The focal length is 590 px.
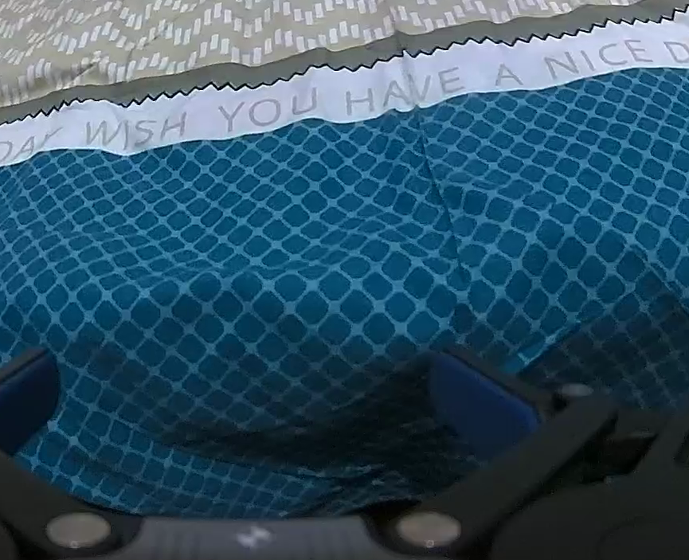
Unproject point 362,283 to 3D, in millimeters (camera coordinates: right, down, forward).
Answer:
(7, 2, 224)

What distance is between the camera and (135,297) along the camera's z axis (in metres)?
0.225

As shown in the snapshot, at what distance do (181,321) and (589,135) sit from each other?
0.197m

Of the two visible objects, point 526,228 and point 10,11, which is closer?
point 526,228

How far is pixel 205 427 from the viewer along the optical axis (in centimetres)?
23.0

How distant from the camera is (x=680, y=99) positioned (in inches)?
10.09

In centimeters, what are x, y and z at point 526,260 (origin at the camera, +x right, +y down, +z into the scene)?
(6.9, -0.6, 21.8)

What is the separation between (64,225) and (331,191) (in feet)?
0.426

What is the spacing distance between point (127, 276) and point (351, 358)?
0.097 metres

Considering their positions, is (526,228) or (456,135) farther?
(456,135)

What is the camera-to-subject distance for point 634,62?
0.274 m

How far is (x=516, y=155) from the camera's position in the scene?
255mm

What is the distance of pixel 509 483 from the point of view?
0.070 meters

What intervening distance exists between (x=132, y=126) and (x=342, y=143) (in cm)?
11.9

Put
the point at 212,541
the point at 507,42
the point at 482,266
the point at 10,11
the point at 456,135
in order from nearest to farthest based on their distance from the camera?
the point at 212,541, the point at 482,266, the point at 456,135, the point at 507,42, the point at 10,11

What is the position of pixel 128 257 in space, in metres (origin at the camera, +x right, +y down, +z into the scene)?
(-0.093, -0.009, 0.246)

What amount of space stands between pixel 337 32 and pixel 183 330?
0.207 meters

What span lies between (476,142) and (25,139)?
26.0 cm

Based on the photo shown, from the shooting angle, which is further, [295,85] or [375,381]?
[295,85]

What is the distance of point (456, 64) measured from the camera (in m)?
0.297

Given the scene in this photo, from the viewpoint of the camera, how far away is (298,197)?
0.876 feet

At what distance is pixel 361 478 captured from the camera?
232 mm

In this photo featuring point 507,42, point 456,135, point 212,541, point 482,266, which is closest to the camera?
point 212,541
